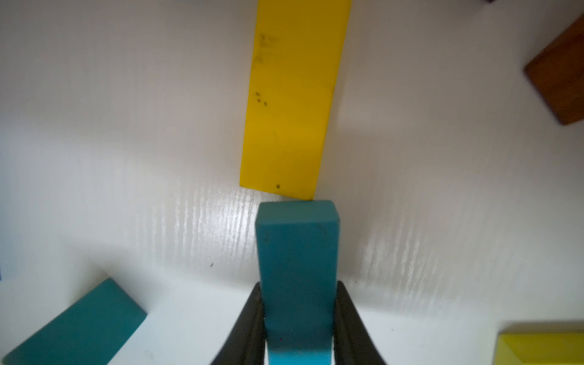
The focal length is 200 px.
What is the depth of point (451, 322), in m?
0.11
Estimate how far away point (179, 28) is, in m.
0.08
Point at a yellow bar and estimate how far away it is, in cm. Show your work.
Location: (301, 28)
Edges: (249, 85), (331, 100)
Span in pixels = √((331 − 249)² + (100 − 85)²) = 83 px
Real span ≈ 3.2 cm
Depth = focal length × real span / span in pixels = 200 × 3.2 / 83 = 7.7 cm
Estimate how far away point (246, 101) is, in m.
0.09
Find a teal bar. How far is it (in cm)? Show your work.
Location: (297, 227)
Edges: (261, 282), (336, 282)
Span in pixels = 336 − 261 = 75 px
Real span ≈ 2.8 cm
Depth = focal length × real span / span in pixels = 200 × 2.8 / 75 = 7.5 cm
